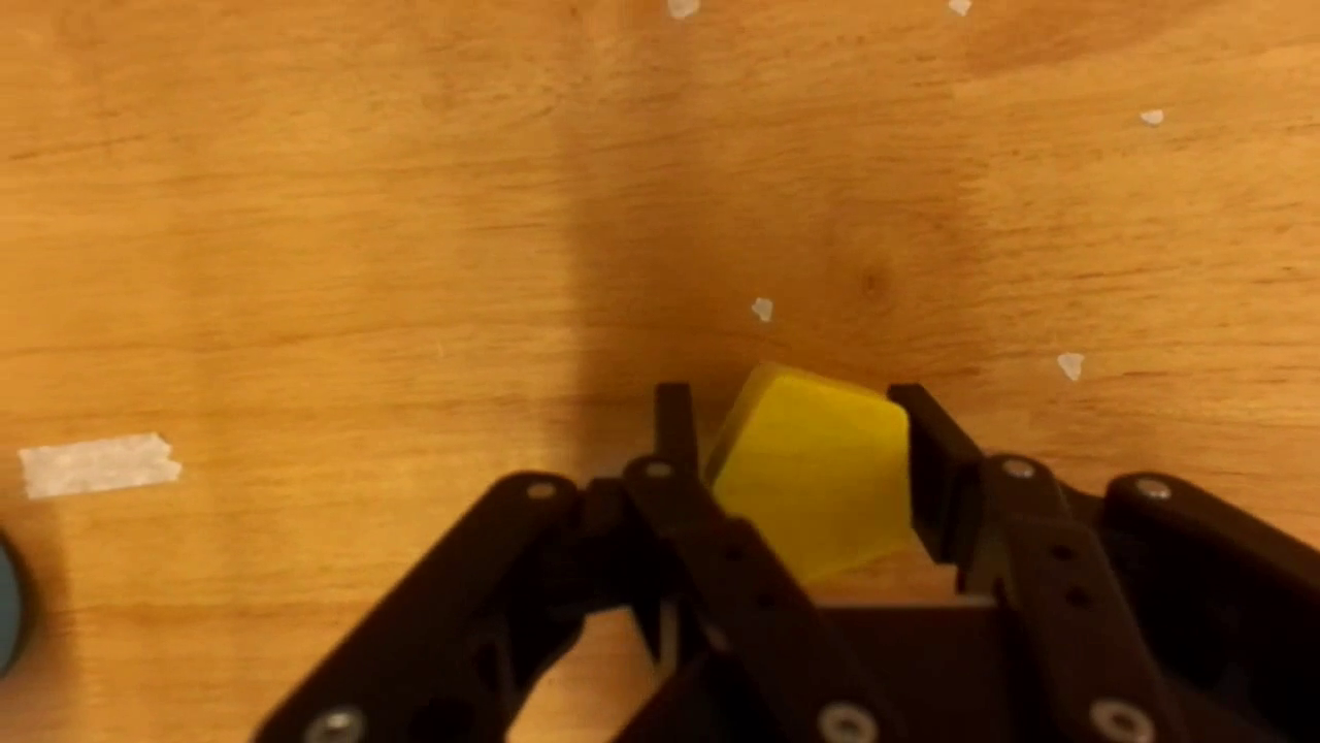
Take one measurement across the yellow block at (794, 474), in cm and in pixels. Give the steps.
Real span: about 3.9 cm
Edge pixels: (714, 452), (908, 505)
Span in the image = sqrt((908 - 714)^2 + (505 - 452)^2) = 201 px
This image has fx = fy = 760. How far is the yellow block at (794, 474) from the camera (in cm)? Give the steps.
Distance from the camera = focal length * real span / span in the image = 760 * 3.9 / 201 = 14.7 cm
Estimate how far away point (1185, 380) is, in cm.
18.0
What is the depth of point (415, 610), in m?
0.091
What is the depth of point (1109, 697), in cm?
7.0
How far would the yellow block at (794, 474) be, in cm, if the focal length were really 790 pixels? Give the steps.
Distance from the camera = focal length * real span / span in the image = 790 * 3.9 / 201 = 15.3 cm
